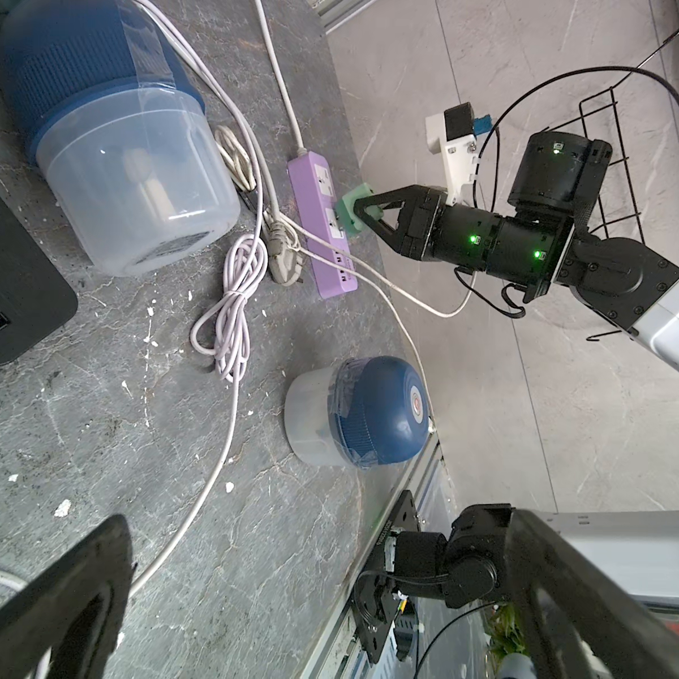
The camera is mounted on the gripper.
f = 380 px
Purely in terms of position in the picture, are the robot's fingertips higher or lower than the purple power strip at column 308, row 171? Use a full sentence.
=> The robot's fingertips are lower in the picture.
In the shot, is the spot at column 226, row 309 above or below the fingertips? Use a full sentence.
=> In the shot, the spot at column 226, row 309 is above the fingertips.
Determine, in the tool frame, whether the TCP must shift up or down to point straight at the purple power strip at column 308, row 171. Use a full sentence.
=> In the gripper frame, pointing straight at the purple power strip at column 308, row 171 requires the gripper to move up.
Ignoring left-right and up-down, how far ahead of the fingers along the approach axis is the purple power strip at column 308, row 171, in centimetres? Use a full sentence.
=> The axial distance from the jaws to the purple power strip at column 308, row 171 is 40.5 centimetres.
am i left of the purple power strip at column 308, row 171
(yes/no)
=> no
